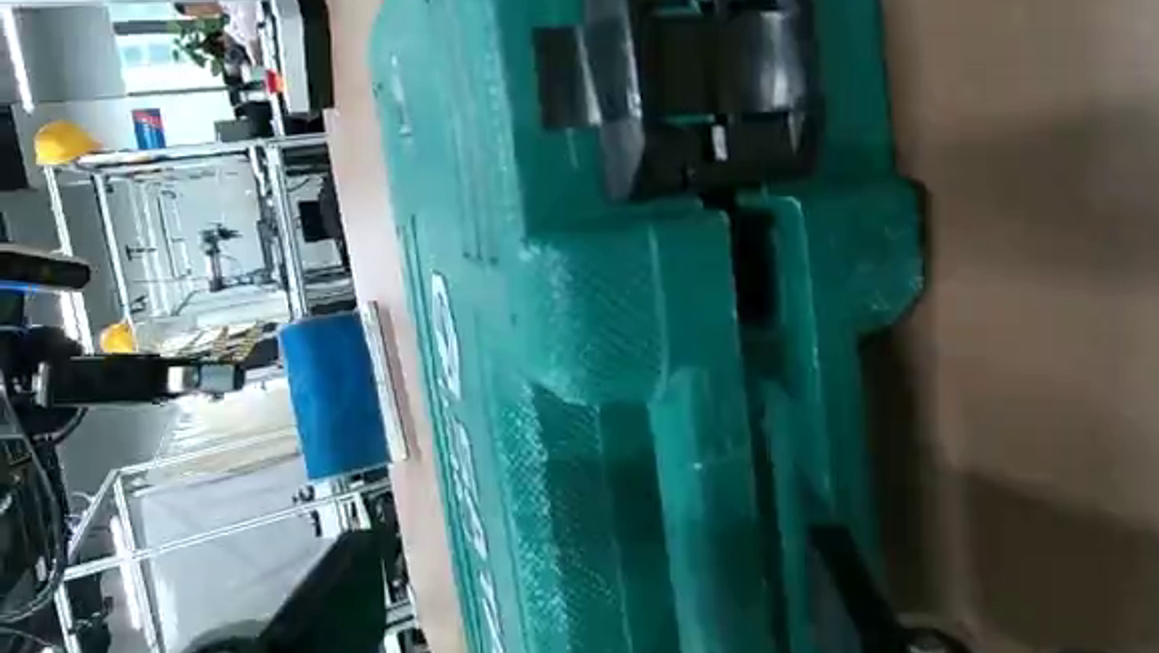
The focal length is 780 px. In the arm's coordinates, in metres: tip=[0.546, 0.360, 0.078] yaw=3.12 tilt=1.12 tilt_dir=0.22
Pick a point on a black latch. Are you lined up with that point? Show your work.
Black latch: pixel (691, 61)
Spot straight below the gripper: (624, 527)
Offset right in the image ≈ -0.005 m, after correcting for the viewing angle (in raw pixels, the point is right of the landing spot)
Offset up in the image ≈ 0.091 m
Image right, in the arm's axes = (cos(yaw), sin(yaw)) = (cos(3.12), sin(3.12)) = (-1.000, 0.022)
Image up, in the arm's axes = (-sin(yaw), cos(yaw)) = (-0.022, -1.000)
Move = offset right * image right + offset up * image up = -0.005 * (-1.000, 0.022) + 0.091 * (-0.022, -1.000) = (0.003, -0.091) m
Target = tip + move = (0.546, 0.360) + (0.003, -0.091) = (0.549, 0.269) m
Distance to move = sqrt(0.003^2 + (-0.091)^2) = 0.091 m
Lined up (within 0.02 m)? 0.091 >= 0.02, so no
